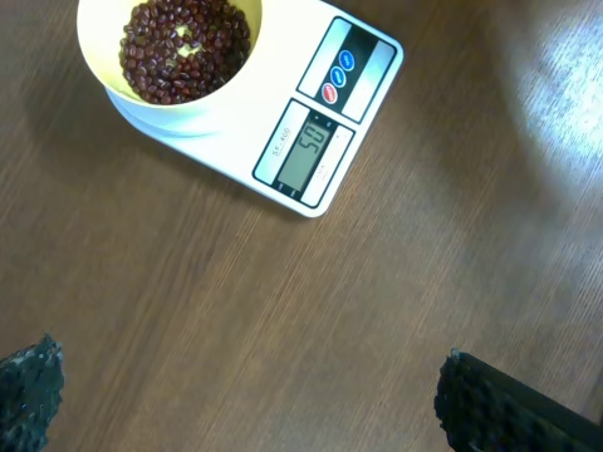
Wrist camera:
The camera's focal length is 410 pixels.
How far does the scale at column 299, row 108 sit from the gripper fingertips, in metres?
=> 0.247
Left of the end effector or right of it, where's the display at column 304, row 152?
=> right
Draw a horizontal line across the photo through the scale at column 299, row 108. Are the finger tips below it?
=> yes
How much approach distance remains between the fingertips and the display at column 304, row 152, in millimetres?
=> 229
